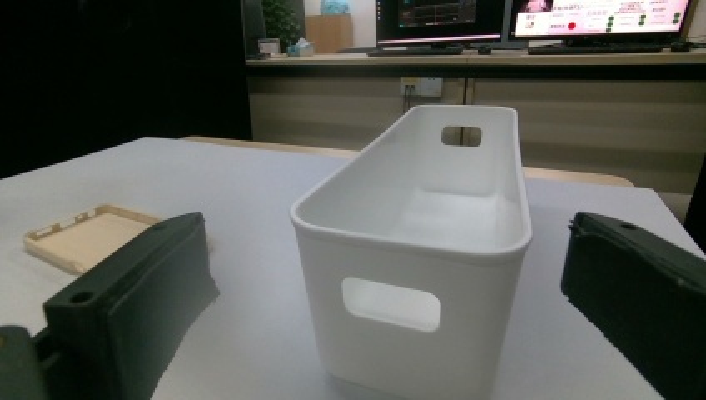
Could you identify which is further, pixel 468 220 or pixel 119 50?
pixel 119 50

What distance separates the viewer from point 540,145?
144.0 cm

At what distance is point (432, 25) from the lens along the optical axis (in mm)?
1715

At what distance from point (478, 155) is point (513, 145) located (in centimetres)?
13.4

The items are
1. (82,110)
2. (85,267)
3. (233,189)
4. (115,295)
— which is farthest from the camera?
(82,110)

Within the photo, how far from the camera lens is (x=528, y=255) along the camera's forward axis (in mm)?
288

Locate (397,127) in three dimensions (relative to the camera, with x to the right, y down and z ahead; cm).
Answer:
(3.7, -6.0, 30.2)

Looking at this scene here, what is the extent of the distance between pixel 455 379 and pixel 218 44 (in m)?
1.52

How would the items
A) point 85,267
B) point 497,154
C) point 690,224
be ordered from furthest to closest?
point 690,224 > point 497,154 > point 85,267

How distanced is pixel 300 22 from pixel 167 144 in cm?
456.4

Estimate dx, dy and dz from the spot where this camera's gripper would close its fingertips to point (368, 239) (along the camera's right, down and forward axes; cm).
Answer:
(-0.3, 0.8, 2.4)

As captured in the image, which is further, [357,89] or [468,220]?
[357,89]

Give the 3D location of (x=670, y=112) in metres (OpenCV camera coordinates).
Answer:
(1.097, -0.299, 1.240)

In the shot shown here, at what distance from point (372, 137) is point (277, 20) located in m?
3.39

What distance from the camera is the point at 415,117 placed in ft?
1.18

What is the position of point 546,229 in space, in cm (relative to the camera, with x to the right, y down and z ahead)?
(17.4, 2.7, 32.1)

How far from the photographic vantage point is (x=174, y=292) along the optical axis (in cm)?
7.4

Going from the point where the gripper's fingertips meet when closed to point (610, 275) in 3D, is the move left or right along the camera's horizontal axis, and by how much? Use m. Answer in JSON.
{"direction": "right", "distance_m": 0.045}

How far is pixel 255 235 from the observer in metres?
0.33

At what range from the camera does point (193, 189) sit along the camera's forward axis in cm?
44.3

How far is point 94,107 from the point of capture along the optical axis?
4.570ft

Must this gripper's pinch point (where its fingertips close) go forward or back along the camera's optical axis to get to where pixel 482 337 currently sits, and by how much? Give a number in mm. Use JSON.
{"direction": "forward", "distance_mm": 27}

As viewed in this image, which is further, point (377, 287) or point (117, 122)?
point (117, 122)

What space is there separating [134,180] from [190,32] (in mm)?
1190

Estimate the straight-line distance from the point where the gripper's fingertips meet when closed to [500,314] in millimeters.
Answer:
64

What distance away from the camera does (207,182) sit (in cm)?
46.4

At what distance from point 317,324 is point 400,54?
5.534ft
